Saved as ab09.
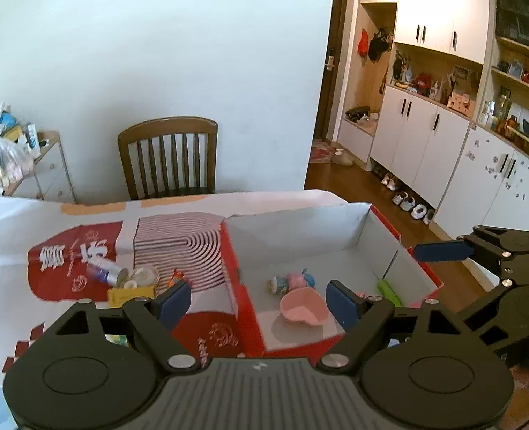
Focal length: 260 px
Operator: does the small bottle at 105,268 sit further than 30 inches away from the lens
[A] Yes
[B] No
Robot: B
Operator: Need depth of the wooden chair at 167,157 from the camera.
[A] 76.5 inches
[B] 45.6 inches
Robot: B
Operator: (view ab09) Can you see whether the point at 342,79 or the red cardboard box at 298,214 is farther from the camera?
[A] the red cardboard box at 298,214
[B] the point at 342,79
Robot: B
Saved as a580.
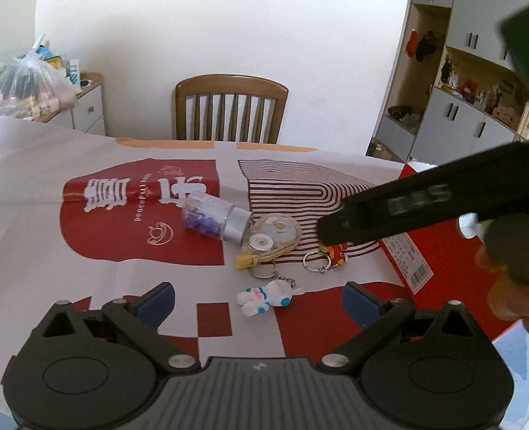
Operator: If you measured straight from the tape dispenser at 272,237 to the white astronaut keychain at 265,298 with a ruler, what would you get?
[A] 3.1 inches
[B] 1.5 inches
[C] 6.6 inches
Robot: A
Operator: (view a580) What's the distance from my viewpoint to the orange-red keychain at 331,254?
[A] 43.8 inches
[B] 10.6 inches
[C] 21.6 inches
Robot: B
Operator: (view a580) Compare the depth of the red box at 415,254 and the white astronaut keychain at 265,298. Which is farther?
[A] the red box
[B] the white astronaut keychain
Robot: A
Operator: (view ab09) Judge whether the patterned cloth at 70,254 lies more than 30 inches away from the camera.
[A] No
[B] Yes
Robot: A
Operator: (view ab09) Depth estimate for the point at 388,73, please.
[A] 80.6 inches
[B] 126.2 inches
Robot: A
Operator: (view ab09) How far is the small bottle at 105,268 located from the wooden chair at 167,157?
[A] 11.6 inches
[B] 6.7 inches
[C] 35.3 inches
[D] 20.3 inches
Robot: C
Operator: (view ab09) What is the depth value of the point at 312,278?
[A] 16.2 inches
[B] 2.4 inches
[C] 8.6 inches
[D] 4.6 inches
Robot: A
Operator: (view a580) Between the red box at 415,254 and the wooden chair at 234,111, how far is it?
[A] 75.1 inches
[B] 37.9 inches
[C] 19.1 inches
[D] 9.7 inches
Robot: B
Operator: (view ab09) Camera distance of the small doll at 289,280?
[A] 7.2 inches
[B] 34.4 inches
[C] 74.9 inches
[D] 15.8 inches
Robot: D
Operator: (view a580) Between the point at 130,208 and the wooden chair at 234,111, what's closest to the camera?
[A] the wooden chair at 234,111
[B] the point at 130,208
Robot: B
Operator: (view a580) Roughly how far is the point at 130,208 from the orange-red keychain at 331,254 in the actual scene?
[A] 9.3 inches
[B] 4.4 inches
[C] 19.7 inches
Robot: A
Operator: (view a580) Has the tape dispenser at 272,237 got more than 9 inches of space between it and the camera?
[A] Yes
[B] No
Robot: A
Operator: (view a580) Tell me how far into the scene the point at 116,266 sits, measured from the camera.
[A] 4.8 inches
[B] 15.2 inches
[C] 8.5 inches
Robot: C
